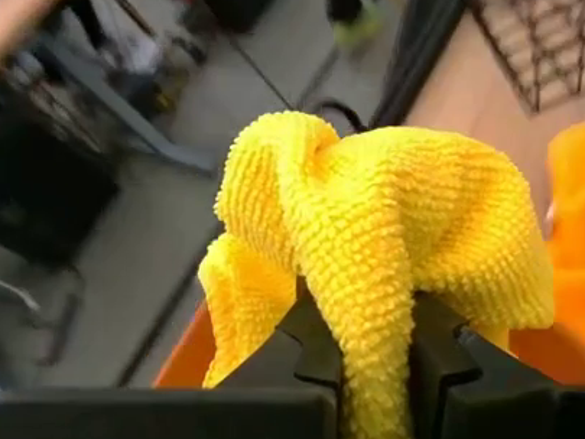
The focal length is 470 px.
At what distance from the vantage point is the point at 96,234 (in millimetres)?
2162

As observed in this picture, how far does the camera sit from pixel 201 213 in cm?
183.5

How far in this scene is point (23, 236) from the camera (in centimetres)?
202.8

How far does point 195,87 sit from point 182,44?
319 millimetres

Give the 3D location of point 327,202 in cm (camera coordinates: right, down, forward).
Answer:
(0.6, -0.3, 7.8)

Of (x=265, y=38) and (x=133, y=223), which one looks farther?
(x=265, y=38)

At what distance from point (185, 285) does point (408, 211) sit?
1.630 m

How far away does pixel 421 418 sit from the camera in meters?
0.068

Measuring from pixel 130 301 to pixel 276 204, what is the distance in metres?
1.788

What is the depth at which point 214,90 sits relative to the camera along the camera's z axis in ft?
8.016

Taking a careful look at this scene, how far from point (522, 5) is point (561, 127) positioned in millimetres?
160

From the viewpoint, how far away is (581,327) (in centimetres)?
23.8

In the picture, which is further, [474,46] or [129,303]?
[129,303]

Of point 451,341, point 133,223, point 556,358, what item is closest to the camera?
point 451,341

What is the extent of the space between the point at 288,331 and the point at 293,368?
1.2cm

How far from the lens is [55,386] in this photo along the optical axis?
1.694 metres

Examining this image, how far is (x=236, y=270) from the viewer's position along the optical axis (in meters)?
0.114

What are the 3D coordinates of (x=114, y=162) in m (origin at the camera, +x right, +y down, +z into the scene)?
(-0.878, -0.283, 2.356)

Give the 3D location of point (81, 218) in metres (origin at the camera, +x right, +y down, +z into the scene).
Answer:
(-0.951, -0.003, 2.154)

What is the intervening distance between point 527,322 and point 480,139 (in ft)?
1.010

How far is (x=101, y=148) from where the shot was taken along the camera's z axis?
2320 mm

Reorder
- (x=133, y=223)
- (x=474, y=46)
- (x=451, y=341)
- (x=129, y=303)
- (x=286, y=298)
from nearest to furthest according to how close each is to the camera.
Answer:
(x=451, y=341)
(x=286, y=298)
(x=474, y=46)
(x=129, y=303)
(x=133, y=223)

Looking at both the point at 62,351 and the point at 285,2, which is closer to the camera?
the point at 62,351
